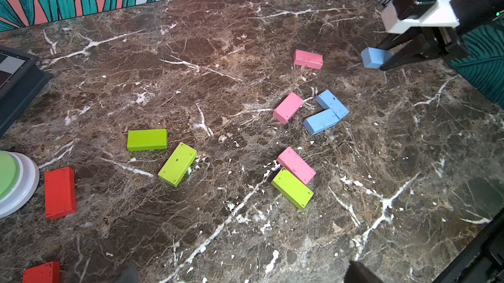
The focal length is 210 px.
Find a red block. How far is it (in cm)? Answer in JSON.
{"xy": [40, 277], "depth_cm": 24.6}
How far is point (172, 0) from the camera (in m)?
0.515
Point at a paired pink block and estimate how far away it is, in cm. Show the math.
Pixel: (289, 159)
Endpoints: (282, 152), (310, 180)
Apparent size = sqrt((310 - 282)^2 + (180 - 152)^2) = 40 px
Real size ≈ 6.1 cm
Distance = focal length * real size / apparent size = 210 * 6.1 / 40 = 32.0 cm
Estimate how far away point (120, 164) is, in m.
0.329
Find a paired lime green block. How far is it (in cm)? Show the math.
Pixel: (174, 169)
Endpoints: (166, 181), (189, 146)
Apparent size = sqrt((189 - 166)^2 + (181 - 146)^2) = 42 px
Real size ≈ 6.1 cm
Distance = focal length * real size / apparent size = 210 * 6.1 / 42 = 30.5 cm
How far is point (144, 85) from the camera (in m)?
0.398
